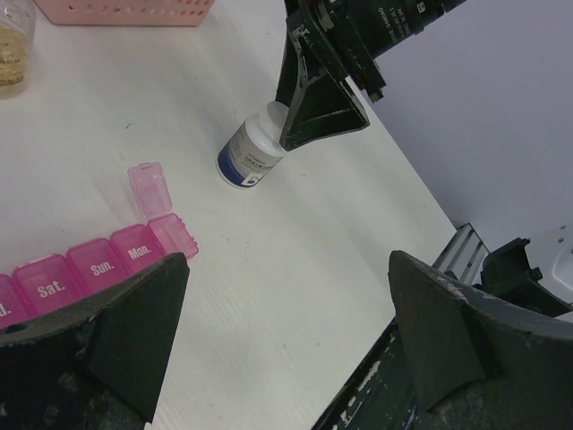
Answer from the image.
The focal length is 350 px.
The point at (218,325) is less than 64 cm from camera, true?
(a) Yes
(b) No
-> a
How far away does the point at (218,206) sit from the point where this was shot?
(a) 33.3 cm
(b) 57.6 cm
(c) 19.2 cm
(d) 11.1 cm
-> a
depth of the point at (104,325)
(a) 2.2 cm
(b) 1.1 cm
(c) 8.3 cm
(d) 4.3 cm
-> c
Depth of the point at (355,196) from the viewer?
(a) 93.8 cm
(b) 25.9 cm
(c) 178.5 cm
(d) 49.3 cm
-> d
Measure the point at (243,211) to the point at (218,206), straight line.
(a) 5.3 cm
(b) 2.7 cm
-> b
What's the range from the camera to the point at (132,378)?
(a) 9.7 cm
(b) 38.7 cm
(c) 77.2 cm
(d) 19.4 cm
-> a
